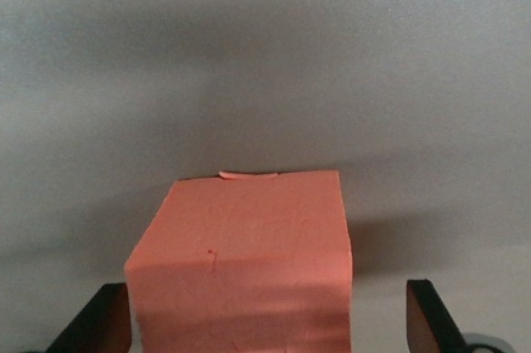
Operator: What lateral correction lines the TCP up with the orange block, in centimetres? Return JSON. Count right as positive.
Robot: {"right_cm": -0.6}
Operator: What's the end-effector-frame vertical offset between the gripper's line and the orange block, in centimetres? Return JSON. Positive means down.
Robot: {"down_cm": -2.4}
